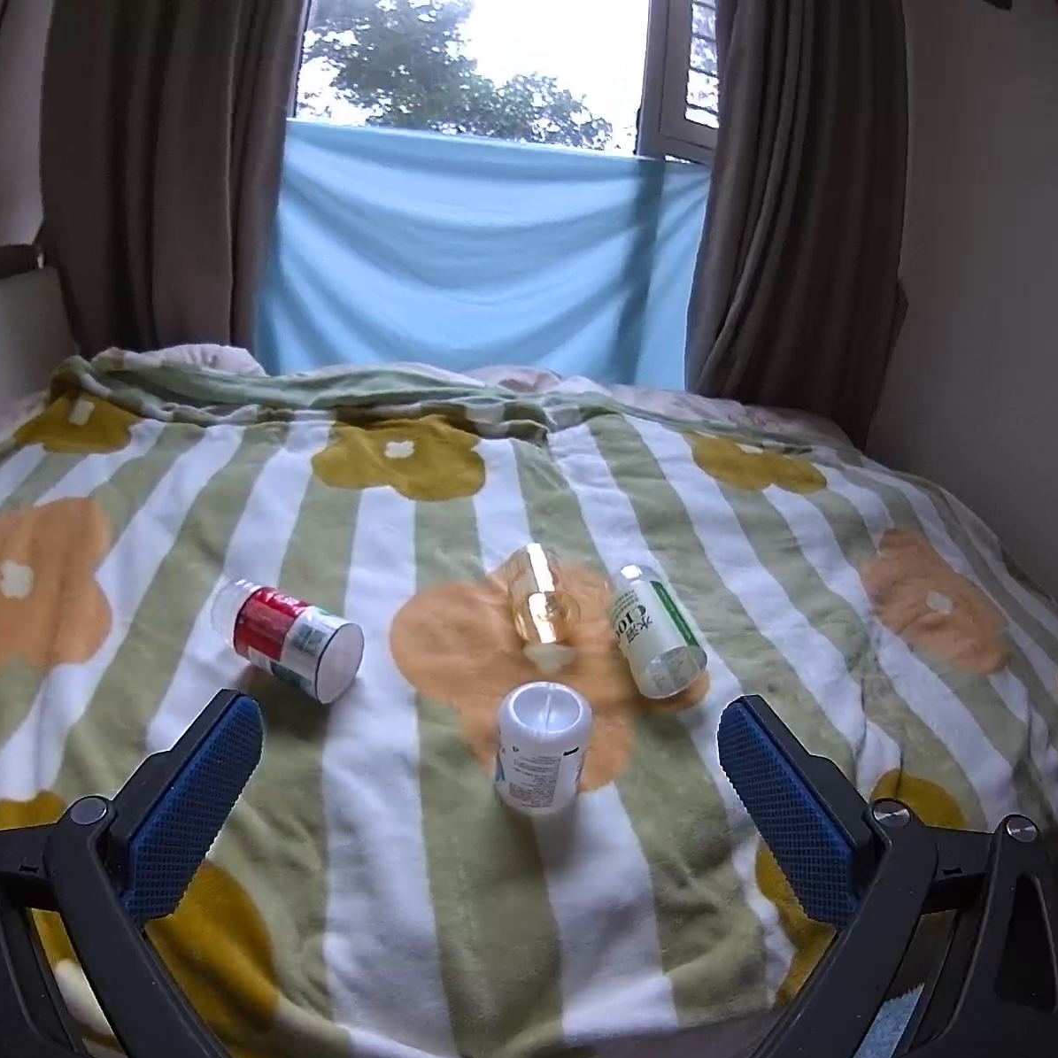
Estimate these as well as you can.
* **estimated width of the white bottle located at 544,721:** 54mm.
